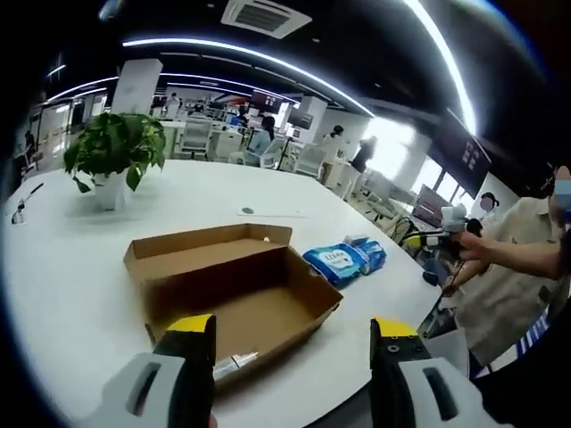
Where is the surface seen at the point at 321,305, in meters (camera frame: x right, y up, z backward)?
(0.053, -0.140, -0.338)

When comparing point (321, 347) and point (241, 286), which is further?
point (241, 286)

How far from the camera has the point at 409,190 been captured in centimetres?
380.8

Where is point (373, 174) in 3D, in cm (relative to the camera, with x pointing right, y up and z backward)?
(186.3, 135.9, -397.6)

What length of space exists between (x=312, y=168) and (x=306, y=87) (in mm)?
3219

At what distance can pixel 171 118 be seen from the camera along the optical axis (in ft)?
11.22

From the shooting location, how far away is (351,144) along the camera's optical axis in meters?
4.74

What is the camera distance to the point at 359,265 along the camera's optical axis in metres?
0.50

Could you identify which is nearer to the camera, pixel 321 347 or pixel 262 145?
pixel 321 347

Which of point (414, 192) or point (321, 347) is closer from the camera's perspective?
point (321, 347)

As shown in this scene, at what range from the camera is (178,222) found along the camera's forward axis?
0.45m

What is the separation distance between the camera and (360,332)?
351mm

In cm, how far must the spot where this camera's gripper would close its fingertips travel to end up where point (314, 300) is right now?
24.3

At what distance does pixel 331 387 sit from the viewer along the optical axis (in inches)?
9.01

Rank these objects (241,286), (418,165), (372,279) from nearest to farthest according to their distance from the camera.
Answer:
(241,286) → (372,279) → (418,165)

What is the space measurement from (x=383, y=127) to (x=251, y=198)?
16.167 feet

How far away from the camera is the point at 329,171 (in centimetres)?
354.3

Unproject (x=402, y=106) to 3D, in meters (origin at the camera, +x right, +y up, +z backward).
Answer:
(2.407, 2.781, -2.931)

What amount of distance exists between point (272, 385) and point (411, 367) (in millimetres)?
251

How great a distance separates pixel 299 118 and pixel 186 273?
3.69 meters

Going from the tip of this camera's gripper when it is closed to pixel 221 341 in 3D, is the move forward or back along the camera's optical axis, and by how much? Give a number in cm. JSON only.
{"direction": "forward", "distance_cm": 12.0}

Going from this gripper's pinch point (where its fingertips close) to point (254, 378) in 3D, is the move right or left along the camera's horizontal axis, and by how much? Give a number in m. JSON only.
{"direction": "left", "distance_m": 0.056}

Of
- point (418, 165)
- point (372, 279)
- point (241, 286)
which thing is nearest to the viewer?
point (241, 286)

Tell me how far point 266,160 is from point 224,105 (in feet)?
14.42

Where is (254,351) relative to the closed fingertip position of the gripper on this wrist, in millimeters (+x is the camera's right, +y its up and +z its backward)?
(-60, -140, -127)

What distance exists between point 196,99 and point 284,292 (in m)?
6.74

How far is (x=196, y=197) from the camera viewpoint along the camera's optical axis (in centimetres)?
59.1
